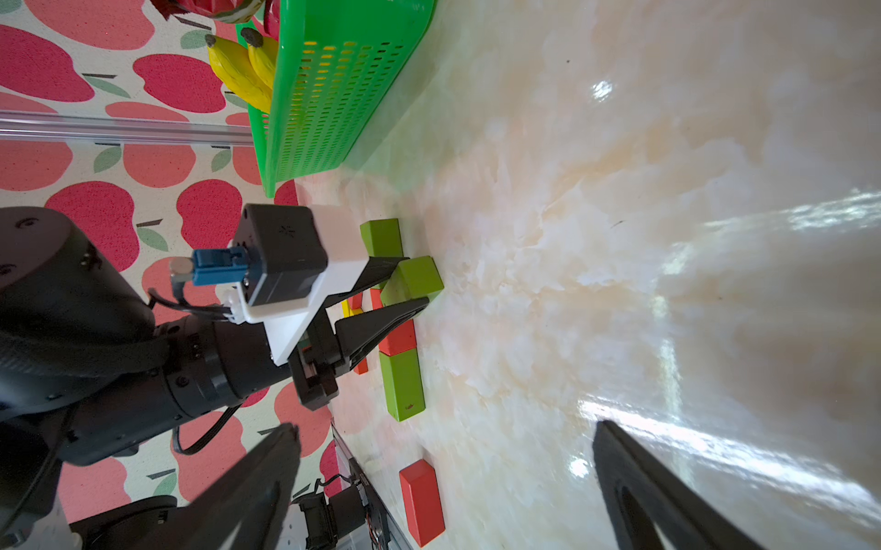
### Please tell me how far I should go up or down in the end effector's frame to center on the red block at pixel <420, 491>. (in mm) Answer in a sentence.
In gripper coordinates, the vertical delta from the gripper's pointing axis to the red block at pixel <420, 491> is 232 mm down.

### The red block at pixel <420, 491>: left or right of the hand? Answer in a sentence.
The red block at pixel <420, 491> is positioned to the gripper's left.

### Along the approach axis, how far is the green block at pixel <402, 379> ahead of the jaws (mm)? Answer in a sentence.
Only counting the approach direction, the green block at pixel <402, 379> is forward of the fingertip plane by 156 mm.

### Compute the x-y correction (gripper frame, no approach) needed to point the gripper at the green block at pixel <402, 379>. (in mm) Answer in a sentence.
The in-plane displacement from the gripper axis to the green block at pixel <402, 379> amounts to 40 mm left and 134 mm down.

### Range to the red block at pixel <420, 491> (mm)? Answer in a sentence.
In camera coordinates, the red block at pixel <420, 491> has a depth of 302 mm.

